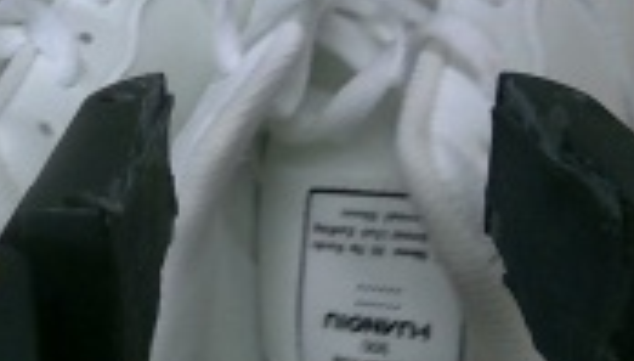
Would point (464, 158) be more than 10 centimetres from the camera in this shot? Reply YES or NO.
YES
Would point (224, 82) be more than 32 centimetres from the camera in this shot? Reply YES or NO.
NO
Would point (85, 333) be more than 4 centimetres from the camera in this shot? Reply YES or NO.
YES
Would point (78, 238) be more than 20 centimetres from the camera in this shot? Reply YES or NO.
NO
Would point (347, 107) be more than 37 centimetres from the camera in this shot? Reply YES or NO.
NO
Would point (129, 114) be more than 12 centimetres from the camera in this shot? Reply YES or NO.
NO
